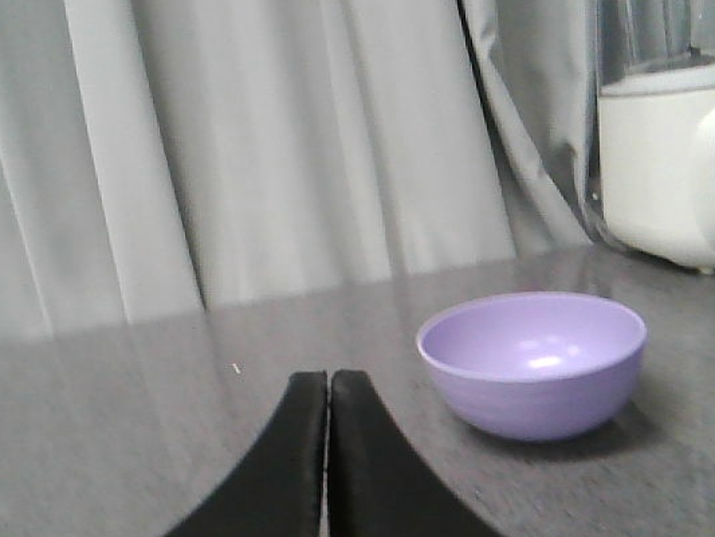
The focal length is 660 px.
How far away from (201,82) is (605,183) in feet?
1.48

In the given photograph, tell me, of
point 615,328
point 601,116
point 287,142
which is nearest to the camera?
point 615,328

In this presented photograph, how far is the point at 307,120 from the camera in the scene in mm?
759

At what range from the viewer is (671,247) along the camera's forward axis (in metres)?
0.63

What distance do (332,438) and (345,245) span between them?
701 millimetres

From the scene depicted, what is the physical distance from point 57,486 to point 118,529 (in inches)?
3.47

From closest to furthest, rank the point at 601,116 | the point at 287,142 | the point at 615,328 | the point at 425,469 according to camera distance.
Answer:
the point at 425,469 → the point at 615,328 → the point at 601,116 → the point at 287,142

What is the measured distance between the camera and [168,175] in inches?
29.70

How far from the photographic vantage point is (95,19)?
2.270 feet

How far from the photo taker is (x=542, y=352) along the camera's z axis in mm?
488

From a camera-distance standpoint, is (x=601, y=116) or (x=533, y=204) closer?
(x=601, y=116)

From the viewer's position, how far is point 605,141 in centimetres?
69.2

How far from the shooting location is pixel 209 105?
2.468ft

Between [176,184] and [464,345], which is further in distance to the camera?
[176,184]

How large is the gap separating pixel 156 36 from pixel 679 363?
1.959ft

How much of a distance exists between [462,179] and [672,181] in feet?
0.79

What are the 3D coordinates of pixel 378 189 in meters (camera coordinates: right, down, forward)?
(0.025, -0.093, 0.790)

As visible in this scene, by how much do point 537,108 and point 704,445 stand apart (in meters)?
0.53

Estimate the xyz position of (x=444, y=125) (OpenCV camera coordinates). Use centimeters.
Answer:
(9.9, -16.4, 76.8)

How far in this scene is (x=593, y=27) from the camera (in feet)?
2.40

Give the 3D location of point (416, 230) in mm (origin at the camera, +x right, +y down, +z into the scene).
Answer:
(69, -46, 800)

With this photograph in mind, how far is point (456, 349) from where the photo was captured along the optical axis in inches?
18.55

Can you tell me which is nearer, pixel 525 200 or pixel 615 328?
pixel 615 328
